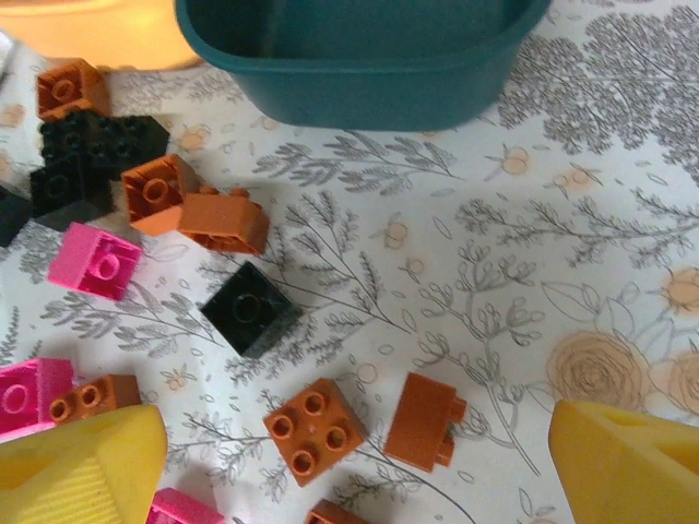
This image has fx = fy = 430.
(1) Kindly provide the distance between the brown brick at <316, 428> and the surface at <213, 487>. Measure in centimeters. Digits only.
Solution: 6.4
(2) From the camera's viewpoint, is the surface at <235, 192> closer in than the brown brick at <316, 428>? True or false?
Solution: False
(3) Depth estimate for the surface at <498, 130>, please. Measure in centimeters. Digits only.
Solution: 21.6
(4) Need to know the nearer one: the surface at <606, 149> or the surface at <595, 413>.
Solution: surface at <595, 413>
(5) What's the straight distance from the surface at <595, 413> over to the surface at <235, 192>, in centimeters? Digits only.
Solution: 16.9
